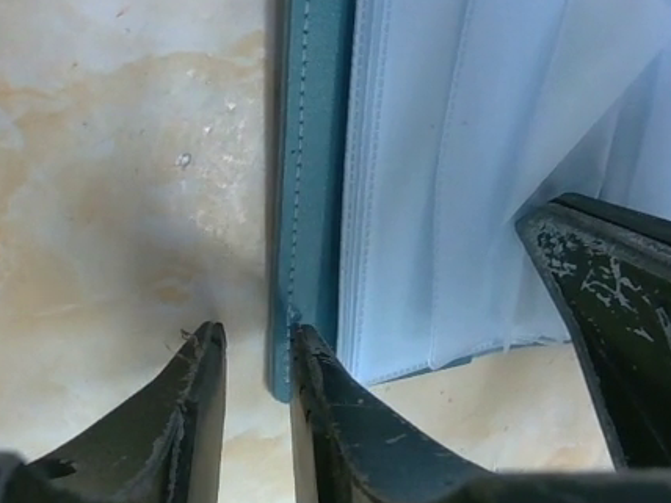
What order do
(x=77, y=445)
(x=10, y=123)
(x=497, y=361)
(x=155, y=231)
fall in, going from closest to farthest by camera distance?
(x=77, y=445) < (x=10, y=123) < (x=155, y=231) < (x=497, y=361)

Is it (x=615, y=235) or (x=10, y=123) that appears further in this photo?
(x=615, y=235)

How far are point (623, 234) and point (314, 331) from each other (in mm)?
70

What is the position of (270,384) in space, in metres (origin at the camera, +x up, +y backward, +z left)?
(-0.032, -0.162, 0.016)

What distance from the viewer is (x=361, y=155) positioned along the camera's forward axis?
14.9 cm

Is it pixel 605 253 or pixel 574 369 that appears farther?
pixel 574 369

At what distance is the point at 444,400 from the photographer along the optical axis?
193mm

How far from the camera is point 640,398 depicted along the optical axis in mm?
158

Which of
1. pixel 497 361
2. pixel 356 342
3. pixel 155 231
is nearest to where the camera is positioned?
pixel 155 231

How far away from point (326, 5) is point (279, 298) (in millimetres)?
63

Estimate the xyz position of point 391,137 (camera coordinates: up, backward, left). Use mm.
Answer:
(25, -151, -12)

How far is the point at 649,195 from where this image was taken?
18.8cm

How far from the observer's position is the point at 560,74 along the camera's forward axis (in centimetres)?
16.5

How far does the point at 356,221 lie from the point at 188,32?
0.181 ft

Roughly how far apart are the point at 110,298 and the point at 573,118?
4.58 inches

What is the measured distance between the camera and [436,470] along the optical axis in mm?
76

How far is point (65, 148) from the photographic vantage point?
0.398ft

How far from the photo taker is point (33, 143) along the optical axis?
0.389ft

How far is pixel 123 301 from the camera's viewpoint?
13.7 cm

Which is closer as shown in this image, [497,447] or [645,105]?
[645,105]

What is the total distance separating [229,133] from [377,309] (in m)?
0.057

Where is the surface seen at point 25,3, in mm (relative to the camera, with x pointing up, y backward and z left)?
(43, -111, 53)

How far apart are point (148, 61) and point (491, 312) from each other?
0.109 metres
